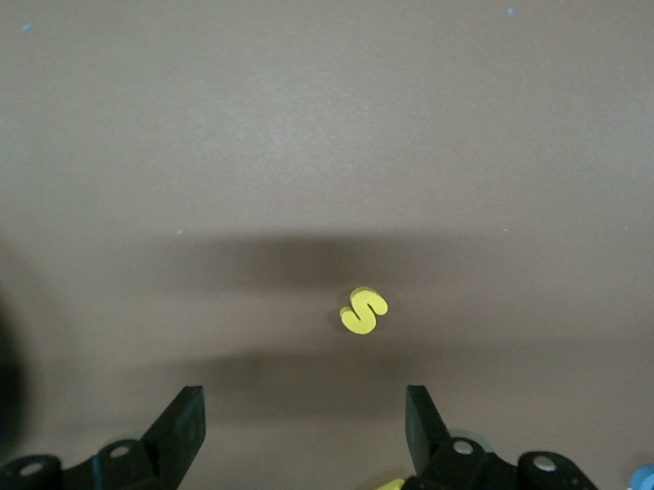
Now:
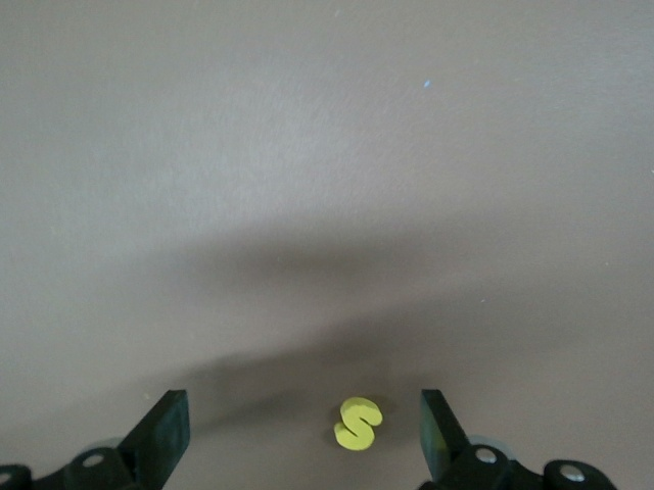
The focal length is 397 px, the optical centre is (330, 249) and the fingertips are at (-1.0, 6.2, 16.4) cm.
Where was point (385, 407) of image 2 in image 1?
[391, 302]
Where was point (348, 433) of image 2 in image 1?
[354, 316]
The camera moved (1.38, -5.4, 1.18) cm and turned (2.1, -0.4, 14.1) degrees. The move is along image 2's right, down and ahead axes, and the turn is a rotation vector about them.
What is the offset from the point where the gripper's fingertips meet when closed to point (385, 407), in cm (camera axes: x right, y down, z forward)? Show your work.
In image 1: (391, 302)
Lens distortion: small
Without the rotation = (391, 302) rotated by (-2.1, 0.4, -14.1) degrees = (407, 300)
Shift in y = 300 - 407 = -107 px
Pixels from centre = 300 - 249 = 51 px
Depth = (focal length * move down - pixels from centre * move ahead) / shift = (397 * (-5.4) - 51 * 1.18) / (-107) = (-2143.8 - 60.18) / (-107) = -2203.98 / (-107) = 20.6 cm
Right of the camera = (x - centre x) * depth / focal length = (385 - 330) * 20.6 / 397 = 2.9 cm
Down from the camera = (y - centre y) * depth / focal length = (407 - 249) * 20.6 / 397 = 8.2 cm
Offset = (right, down, depth) - fingertips = (2.9, 8.2, 20.6) - (-1.0, 6.2, 16.4) = (3.9, 2.0, 4.2) cm
Would closing now pinch that exact spot? no
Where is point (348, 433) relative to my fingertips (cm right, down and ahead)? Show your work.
In image 1: (354, 316)
Lens distortion: small
Without the rotation = (354, 316) rotated by (-2.1, 0.4, -14.1) degrees = (374, 323)
Shift in y = 323 - 433 = -110 px
Pixels from centre = 323 - 249 = 74 px
Depth = (focal length * move down - pixels from centre * move ahead) / shift = (397 * (-5.4) - 74 * 1.18) / (-110) = (-2143.8 - 87.32) / (-110) = -2231.12 / (-110) = 20.3 cm
Right of the camera = (x - centre x) * depth / focal length = (348 - 330) * 20.3 / 397 = 0.9 cm
Down from the camera = (y - centre y) * depth / focal length = (433 - 249) * 20.3 / 397 = 9.4 cm
Offset = (right, down, depth) - fingertips = (0.9, 9.4, 20.3) - (-1.0, 6.2, 16.4) = (1.9, 3.2, 3.9) cm
Would closing now pinch that exact spot? no
